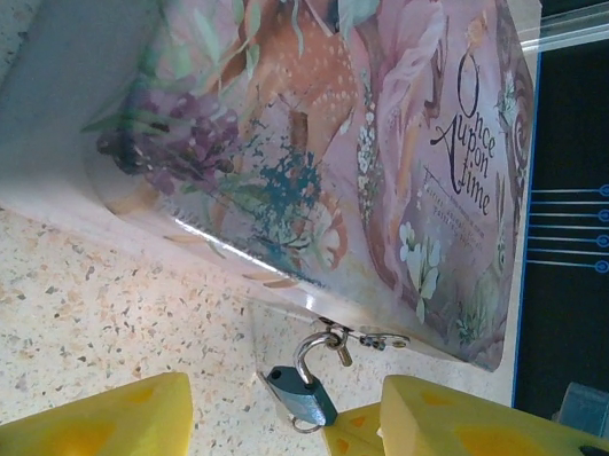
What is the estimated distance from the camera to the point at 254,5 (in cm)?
8.6

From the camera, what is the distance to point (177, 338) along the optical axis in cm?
17.8

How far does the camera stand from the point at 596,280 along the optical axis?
65.1 cm

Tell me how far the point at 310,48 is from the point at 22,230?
10.1 cm

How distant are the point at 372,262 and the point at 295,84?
0.06 m

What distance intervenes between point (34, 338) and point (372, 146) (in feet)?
0.39

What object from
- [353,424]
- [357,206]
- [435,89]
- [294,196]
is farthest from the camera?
[353,424]

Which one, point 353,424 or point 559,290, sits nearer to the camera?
point 353,424

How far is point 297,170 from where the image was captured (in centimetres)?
9.9

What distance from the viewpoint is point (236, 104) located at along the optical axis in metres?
0.08

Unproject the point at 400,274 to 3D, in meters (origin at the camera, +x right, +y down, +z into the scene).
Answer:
(0.030, 0.015, 0.143)

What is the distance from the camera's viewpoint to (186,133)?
0.245ft

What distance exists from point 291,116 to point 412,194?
0.07 m

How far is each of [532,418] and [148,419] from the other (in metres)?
0.06

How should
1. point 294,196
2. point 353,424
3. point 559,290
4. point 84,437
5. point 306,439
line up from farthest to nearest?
point 559,290, point 306,439, point 353,424, point 294,196, point 84,437

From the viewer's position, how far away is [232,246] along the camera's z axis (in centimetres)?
8.4

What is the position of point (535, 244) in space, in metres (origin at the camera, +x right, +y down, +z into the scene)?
(0.355, 0.026, 0.705)

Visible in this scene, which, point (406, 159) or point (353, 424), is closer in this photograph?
point (406, 159)

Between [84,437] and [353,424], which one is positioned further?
[353,424]

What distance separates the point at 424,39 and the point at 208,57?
10.1cm

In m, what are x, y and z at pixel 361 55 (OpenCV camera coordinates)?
(0.015, -0.046, 0.120)

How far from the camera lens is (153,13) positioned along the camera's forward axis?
2.77 inches

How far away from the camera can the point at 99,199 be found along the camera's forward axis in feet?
0.25
